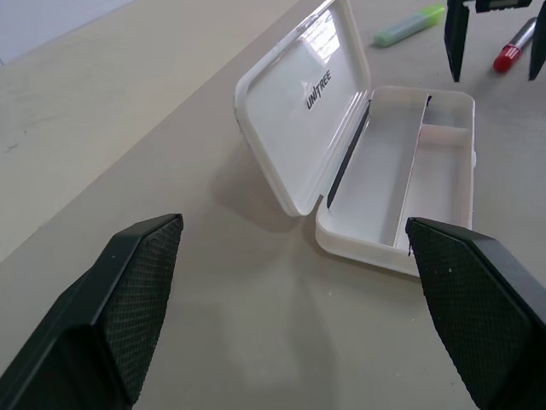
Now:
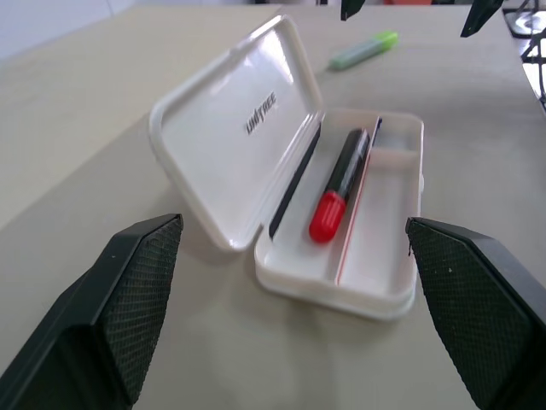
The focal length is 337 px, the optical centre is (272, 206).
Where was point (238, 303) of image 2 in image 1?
[299, 263]
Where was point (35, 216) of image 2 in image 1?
[107, 186]
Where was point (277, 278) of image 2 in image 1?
[337, 241]
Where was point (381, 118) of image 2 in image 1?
[431, 95]
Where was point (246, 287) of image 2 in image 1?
[306, 250]
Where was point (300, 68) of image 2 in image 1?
[351, 46]
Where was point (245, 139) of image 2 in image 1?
[305, 115]
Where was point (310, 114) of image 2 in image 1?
[359, 92]
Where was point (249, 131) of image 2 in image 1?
[309, 107]
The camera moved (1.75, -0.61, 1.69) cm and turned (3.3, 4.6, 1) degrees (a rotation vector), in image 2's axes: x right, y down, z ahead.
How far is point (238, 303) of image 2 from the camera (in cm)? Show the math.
Match in image 1: (299, 263)
Lens distortion: small
Without the rotation = (299, 263) rotated by (-3.3, -4.6, -1) degrees = (273, 283)
Shift in x = 273 - 238 = 35 px
Pixels from centre = 273 - 272 = 1 px
Depth = (focal length · move right - pixels from centre · move ahead) / shift = (337 · 1.75 - 1 · 1.69) / 35 = (589.75 - 1.69) / 35 = 588.06 / 35 = 16.8 cm
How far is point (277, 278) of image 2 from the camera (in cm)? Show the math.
Match in image 1: (337, 241)
Lens distortion: small
Without the rotation = (337, 241) rotated by (-3.3, -4.6, -1) degrees = (310, 259)
Shift in x = 310 - 277 = 33 px
Pixels from centre = 310 - 272 = 38 px
Depth = (focal length · move right - pixels from centre · move ahead) / shift = (337 · 1.75 - 38 · 1.69) / 33 = (589.75 - 64.22) / 33 = 525.53 / 33 = 15.9 cm
